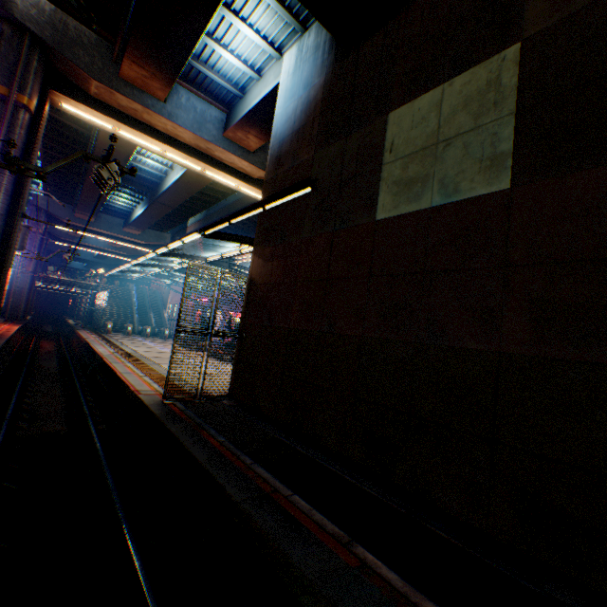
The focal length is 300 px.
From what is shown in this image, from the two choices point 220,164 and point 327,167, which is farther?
point 220,164

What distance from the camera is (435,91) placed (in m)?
7.18

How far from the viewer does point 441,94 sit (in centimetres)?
704

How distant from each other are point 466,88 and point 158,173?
87.9 ft

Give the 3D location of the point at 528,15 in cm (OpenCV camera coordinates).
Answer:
(435, -556, 587)

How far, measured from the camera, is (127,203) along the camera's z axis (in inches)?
1416

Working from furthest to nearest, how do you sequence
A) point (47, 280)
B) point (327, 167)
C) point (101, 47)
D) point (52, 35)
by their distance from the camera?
point (47, 280), point (101, 47), point (52, 35), point (327, 167)

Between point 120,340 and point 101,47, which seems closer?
point 101,47

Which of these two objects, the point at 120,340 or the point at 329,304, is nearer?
the point at 329,304

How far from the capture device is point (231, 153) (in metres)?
18.4

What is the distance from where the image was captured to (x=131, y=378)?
12992 millimetres

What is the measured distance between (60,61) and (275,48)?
380 inches

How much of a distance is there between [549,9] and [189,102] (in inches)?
650

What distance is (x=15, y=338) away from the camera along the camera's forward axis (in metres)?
24.5

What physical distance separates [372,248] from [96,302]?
1920 inches

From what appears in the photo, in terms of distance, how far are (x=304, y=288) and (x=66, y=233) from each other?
186 feet

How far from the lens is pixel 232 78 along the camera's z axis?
15.8 meters

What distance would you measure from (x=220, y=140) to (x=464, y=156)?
15602mm

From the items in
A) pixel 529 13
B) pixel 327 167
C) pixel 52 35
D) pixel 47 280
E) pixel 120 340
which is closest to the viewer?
pixel 529 13

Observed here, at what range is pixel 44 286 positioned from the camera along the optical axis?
4325 cm

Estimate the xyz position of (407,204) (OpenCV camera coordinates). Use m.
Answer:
(2.47, -2.36, 7.23)

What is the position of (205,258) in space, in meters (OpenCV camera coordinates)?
(-6.53, -3.00, 20.19)

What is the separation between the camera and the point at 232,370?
39.1ft
